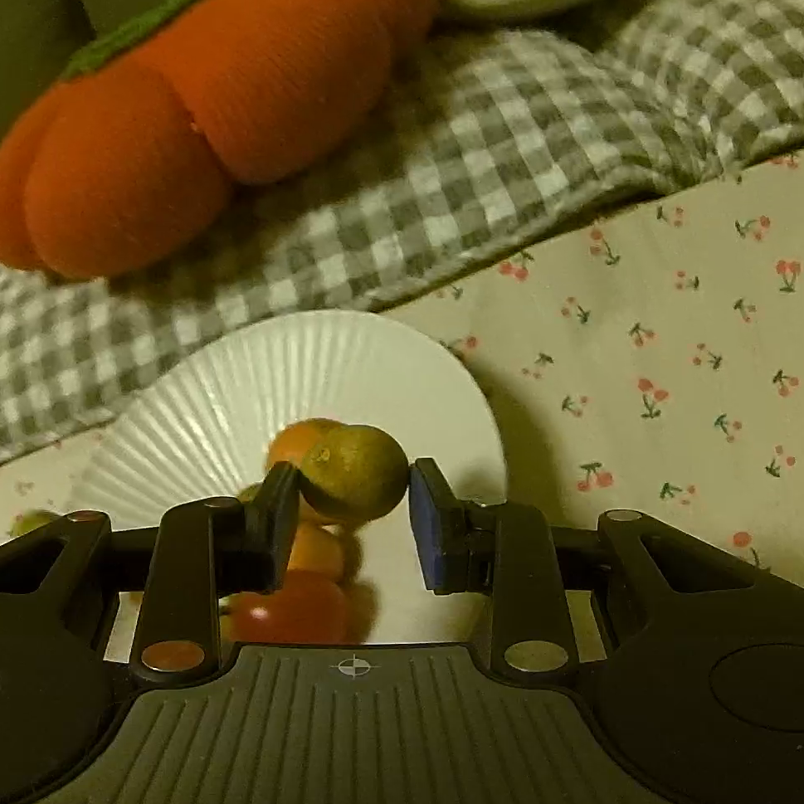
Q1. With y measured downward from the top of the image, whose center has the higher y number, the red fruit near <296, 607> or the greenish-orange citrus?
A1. the red fruit

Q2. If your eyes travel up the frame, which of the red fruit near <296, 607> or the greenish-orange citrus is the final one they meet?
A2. the greenish-orange citrus

